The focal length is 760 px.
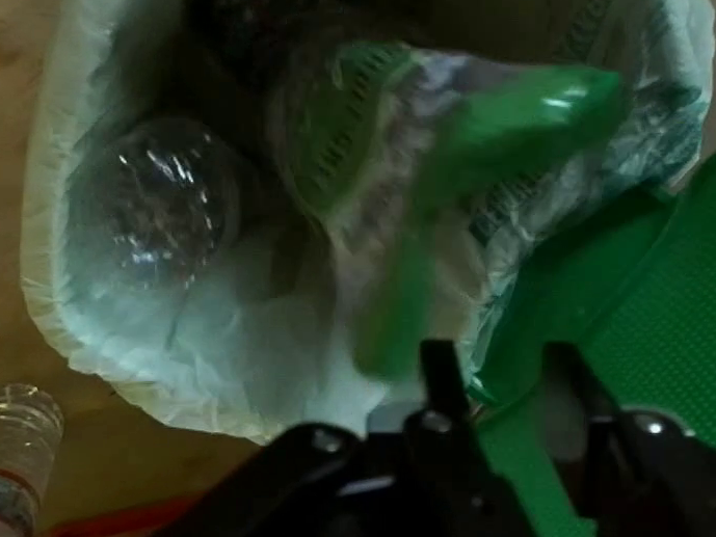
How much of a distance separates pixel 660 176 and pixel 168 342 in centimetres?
21.4

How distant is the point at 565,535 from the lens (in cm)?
26.8

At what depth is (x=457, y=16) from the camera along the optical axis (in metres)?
0.367

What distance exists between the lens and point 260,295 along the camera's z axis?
36.0 cm

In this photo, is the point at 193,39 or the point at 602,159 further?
the point at 193,39

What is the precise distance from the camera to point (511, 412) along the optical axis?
12.44 inches

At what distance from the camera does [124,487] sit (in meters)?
0.603

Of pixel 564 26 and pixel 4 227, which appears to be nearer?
pixel 564 26

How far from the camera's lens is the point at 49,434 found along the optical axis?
52.5 cm

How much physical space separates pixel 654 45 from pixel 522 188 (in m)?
0.072

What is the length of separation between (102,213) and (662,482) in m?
0.259

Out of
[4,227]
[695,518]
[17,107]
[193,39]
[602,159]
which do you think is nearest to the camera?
[695,518]

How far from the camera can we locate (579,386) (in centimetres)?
14.3

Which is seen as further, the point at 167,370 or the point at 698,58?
the point at 167,370

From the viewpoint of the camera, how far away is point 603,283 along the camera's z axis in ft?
1.004

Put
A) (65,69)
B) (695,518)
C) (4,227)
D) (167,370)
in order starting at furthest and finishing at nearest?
(4,227)
(167,370)
(65,69)
(695,518)

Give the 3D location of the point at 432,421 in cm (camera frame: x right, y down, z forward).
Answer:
(1.3, 2.6, 12.7)

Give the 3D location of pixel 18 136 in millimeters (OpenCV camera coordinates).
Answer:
(-209, -81, 474)

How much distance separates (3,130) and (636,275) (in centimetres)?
37.8

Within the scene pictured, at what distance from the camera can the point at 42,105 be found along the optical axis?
273 millimetres

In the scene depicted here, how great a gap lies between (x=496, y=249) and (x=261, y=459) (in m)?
0.214

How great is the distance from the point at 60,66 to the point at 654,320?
0.230 meters

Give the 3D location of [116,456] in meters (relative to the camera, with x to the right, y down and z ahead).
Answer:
(-0.188, 0.147, 0.589)
